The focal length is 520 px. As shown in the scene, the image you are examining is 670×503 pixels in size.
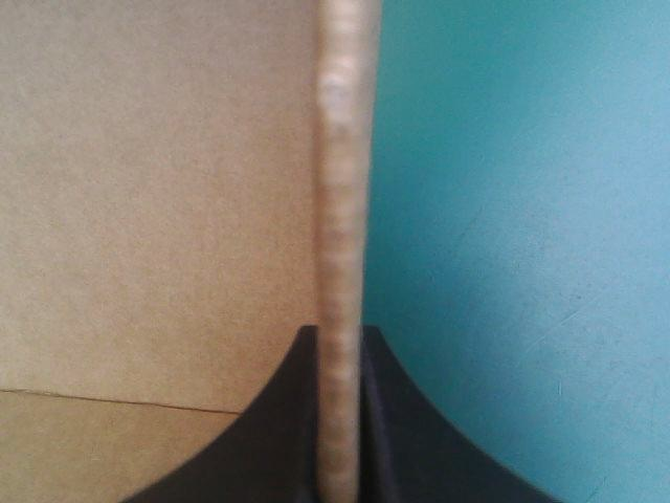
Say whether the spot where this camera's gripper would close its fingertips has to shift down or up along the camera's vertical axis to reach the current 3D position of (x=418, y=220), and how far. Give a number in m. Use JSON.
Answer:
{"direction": "up", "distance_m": 0.037}

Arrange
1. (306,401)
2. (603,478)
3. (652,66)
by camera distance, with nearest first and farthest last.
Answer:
(306,401) → (603,478) → (652,66)

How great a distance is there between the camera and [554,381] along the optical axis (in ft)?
1.017

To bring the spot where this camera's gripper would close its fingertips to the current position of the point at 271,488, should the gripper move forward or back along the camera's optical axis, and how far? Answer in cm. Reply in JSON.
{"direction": "back", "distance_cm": 6.1}

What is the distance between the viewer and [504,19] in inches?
15.53

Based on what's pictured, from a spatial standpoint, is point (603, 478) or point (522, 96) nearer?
point (603, 478)

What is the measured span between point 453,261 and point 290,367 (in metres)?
0.270

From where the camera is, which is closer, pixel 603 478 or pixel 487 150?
pixel 603 478

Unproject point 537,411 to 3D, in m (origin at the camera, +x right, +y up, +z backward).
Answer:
(0.120, -0.109, -0.308)

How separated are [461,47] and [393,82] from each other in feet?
0.187

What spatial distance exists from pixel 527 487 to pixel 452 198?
1.026 ft

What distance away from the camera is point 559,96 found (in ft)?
1.187

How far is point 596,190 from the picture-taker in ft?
1.101

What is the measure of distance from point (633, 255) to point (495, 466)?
29.6 centimetres

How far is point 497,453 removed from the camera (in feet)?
1.012

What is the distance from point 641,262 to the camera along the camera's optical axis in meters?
0.314

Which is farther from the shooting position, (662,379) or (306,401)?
(662,379)

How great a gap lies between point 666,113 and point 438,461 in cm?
34.9

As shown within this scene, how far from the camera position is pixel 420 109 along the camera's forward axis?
39.6cm

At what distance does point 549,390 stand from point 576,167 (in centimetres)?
14.5

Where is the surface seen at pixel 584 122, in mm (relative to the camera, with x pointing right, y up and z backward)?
(169, 71, -351)

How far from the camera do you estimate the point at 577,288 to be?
32.2cm

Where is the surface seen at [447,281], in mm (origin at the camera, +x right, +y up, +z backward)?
(77, -37, -349)

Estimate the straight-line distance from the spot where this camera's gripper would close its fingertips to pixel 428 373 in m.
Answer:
0.230

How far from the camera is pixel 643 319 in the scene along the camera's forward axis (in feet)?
1.000

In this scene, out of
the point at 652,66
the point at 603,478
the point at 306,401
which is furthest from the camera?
the point at 652,66

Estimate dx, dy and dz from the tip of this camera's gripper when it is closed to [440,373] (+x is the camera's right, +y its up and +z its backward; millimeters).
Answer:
(67, -62, -210)
